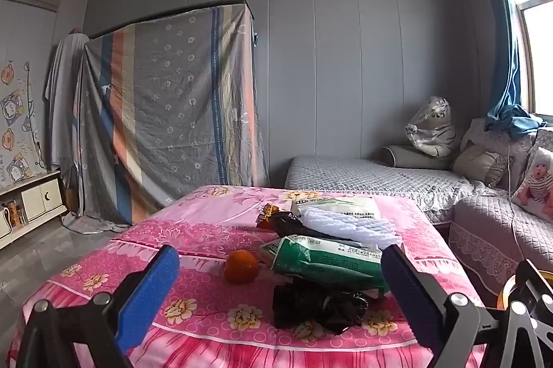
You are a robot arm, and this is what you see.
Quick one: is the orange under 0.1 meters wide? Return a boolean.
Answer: True
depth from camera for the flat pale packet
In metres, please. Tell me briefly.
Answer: Estimated at 0.421 meters.
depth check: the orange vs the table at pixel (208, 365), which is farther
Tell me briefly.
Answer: The orange is further away.
